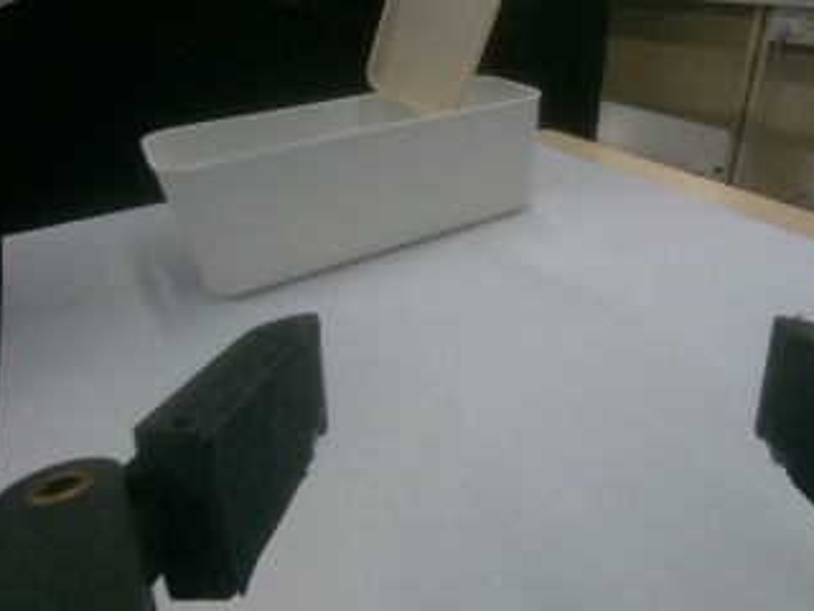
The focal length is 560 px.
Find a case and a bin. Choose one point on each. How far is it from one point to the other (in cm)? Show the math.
Case: pixel (431, 49), depth ≈ 39.9 cm
Bin: pixel (344, 192), depth ≈ 36.8 cm
Gap across the image ≈ 12.2 cm
Depth gap = 39.9 - 36.8 = 3.1 cm
Distance = √(gap across the image² + depth gap²) = √(12.2² + 3.1²) = 12.6 cm
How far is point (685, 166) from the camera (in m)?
2.363
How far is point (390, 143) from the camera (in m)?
0.370
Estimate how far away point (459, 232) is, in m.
0.435
